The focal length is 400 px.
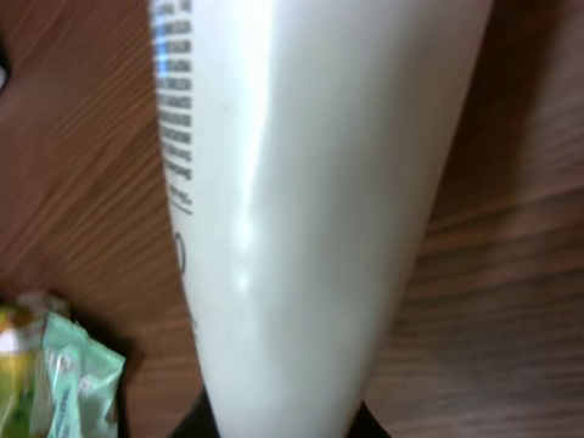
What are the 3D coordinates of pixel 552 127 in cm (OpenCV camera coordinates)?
(9.7, -3.4, 14.8)

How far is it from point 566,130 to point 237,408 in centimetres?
15.1

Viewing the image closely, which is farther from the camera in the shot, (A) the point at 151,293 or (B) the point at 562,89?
(A) the point at 151,293

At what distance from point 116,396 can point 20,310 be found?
96mm

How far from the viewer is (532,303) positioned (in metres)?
0.159

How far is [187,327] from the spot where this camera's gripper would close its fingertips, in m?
0.173

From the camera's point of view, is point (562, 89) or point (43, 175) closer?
point (562, 89)

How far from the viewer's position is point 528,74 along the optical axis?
0.490ft

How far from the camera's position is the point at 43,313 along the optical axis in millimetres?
291

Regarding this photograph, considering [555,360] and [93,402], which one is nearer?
[555,360]

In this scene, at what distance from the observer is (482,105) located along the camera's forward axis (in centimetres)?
15.7

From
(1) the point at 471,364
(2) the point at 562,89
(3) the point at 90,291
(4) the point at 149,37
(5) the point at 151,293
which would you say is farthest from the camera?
(3) the point at 90,291

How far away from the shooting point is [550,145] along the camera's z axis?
0.149m

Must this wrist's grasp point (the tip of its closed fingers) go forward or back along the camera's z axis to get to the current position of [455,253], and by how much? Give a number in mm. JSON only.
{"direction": "forward", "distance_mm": 75}

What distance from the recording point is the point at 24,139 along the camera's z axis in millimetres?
310

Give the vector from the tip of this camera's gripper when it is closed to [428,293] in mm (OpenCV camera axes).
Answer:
(64, -1, 83)

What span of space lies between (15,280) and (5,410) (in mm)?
119

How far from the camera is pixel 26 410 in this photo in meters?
0.283

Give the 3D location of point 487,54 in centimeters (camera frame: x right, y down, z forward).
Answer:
(7.6, -6.4, 15.4)

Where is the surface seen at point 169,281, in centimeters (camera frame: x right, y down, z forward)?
(-8.0, 4.1, 25.4)

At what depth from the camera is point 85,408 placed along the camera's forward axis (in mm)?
272

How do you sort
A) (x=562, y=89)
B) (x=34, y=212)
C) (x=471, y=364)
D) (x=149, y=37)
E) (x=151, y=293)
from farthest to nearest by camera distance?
(x=34, y=212), (x=151, y=293), (x=149, y=37), (x=471, y=364), (x=562, y=89)

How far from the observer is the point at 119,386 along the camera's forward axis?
0.296 metres

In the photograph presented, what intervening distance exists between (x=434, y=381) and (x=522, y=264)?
66 millimetres

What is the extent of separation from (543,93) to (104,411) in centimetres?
32.2

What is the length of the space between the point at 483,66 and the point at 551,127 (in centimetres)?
3.4

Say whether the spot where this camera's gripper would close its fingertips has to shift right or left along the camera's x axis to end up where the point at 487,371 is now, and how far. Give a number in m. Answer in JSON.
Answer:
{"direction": "right", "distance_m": 0.087}
